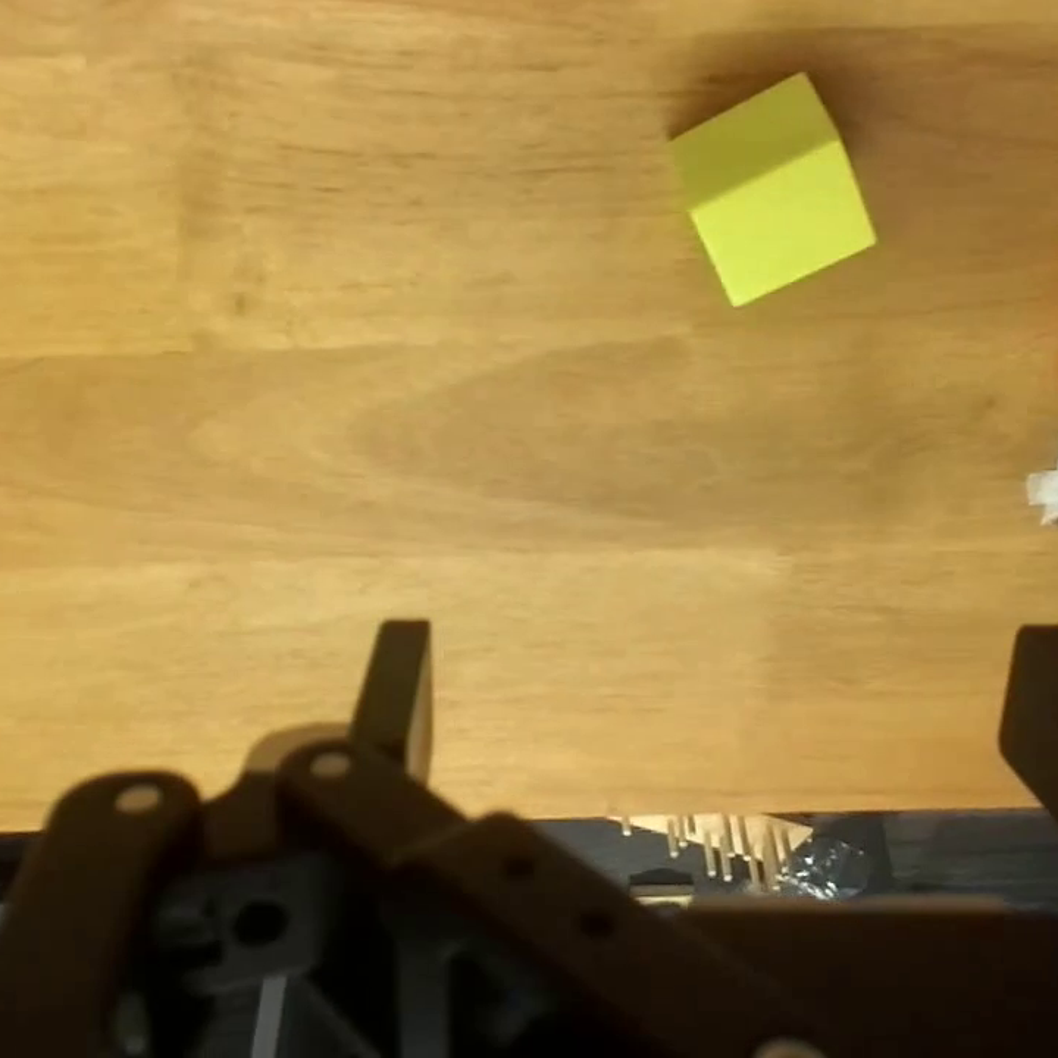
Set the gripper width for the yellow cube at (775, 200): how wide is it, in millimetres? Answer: 34
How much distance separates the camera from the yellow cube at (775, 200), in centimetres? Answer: 23.0
